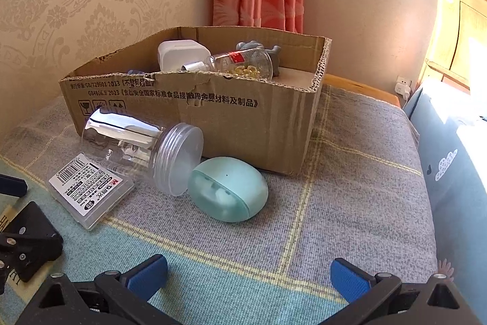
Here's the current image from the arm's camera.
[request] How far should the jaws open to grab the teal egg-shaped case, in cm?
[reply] 5.6
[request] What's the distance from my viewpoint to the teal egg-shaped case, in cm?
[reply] 16.7
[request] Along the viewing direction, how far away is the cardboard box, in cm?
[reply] 16.9
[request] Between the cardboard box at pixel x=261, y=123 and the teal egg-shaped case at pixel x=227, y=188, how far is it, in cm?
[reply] 5.0
